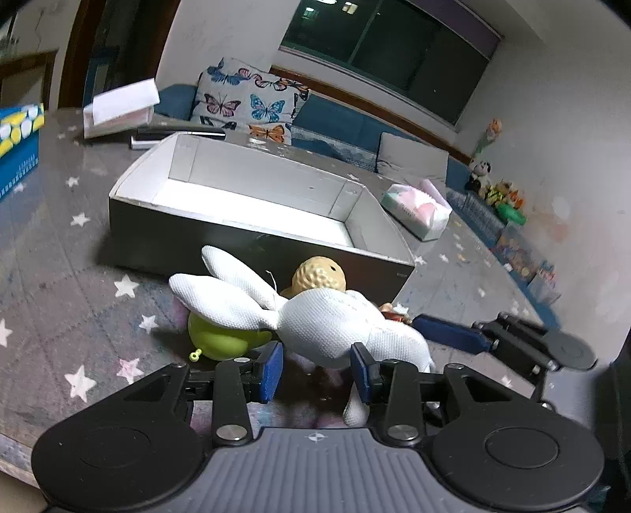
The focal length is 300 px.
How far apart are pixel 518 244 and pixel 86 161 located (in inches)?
88.28

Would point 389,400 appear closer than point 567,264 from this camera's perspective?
Yes

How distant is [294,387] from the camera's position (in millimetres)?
214

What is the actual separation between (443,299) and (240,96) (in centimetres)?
158.8

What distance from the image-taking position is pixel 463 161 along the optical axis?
8.442ft

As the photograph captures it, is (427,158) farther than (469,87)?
No

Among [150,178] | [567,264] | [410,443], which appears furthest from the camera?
[567,264]

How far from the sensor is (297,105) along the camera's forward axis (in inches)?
61.79

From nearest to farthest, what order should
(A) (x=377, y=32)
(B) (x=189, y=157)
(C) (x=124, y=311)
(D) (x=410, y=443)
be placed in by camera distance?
(D) (x=410, y=443), (C) (x=124, y=311), (B) (x=189, y=157), (A) (x=377, y=32)

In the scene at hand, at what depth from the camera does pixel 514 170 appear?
6.595 feet

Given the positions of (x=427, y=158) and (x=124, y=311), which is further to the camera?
(x=427, y=158)

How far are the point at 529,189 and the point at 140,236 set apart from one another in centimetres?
260.7

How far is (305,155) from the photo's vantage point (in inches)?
25.27

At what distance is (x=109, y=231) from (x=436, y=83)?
10.725 feet

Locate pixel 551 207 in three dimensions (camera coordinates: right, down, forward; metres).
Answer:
(1.799, -0.539, 1.678)

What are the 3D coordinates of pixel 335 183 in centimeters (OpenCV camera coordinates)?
(2.4, -13.3, 40.0)

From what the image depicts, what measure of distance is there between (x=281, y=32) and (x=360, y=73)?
1.037m

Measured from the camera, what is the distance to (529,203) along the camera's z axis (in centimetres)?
187.6

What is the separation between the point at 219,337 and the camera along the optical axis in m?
0.182

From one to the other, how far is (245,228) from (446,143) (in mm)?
3055

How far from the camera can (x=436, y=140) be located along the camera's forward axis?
249.8 cm

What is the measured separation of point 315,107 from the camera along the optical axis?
174.4 centimetres

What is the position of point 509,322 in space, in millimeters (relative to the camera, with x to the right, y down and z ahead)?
(142, 33, 181)
